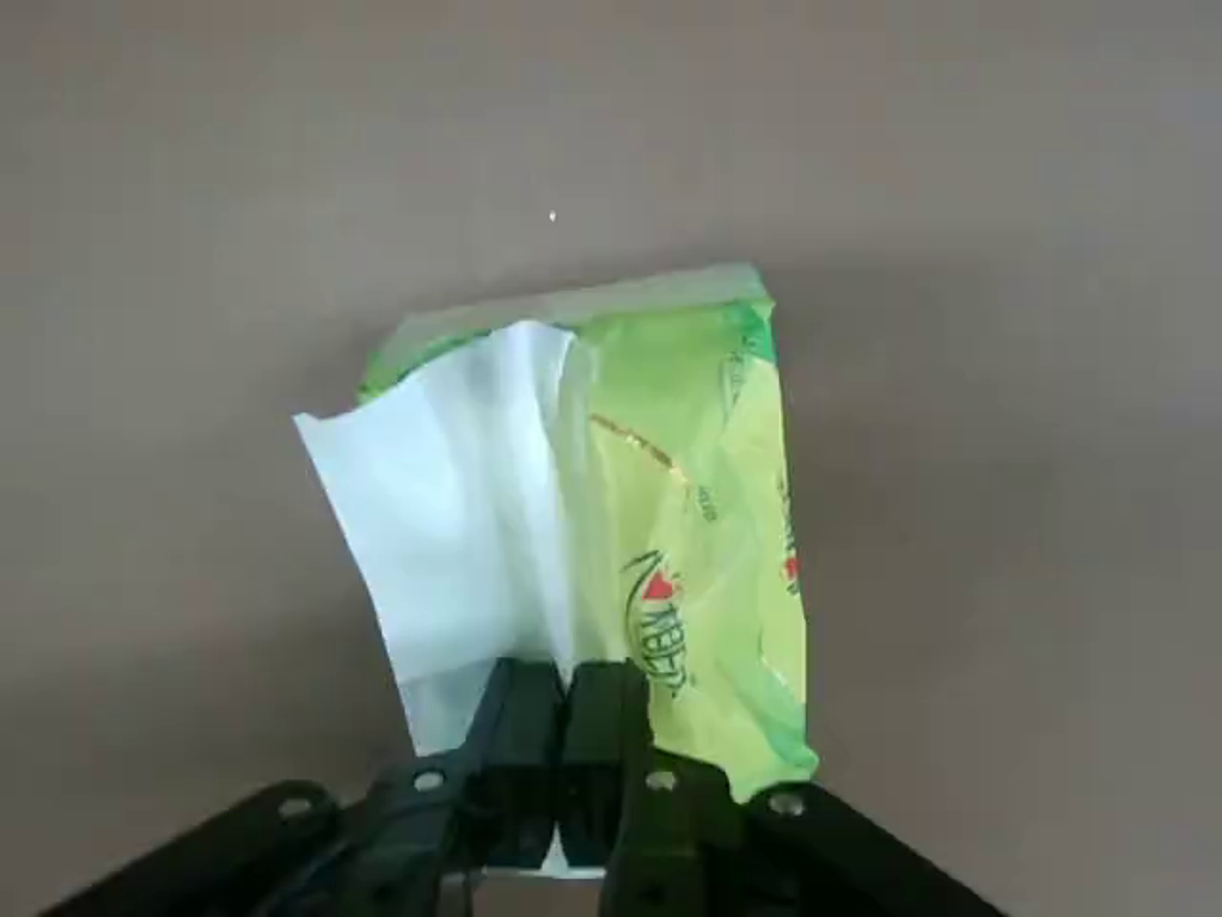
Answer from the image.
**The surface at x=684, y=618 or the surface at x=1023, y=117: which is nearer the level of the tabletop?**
surface at x=1023, y=117

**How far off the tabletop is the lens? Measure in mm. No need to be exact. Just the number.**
218

